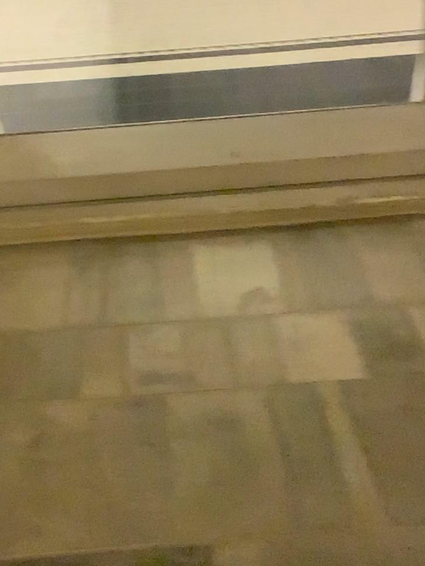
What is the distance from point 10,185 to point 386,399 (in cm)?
148

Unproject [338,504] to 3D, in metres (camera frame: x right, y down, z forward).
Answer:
(0.24, 0.43, 1.90)

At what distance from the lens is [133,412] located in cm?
217

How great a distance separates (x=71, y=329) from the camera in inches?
97.3

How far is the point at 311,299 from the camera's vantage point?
256cm

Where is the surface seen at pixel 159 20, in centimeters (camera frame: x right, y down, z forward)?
(-27, -135, 465)

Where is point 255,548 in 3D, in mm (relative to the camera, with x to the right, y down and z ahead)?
(78, 493, 1814)

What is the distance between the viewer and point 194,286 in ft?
8.67

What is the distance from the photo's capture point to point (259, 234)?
9.47ft

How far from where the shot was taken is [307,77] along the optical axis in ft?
13.6

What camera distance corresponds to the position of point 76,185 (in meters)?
3.04

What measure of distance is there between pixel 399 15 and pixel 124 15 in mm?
1398

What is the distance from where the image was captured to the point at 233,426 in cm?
212

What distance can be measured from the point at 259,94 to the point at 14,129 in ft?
3.63

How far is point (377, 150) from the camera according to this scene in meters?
3.09
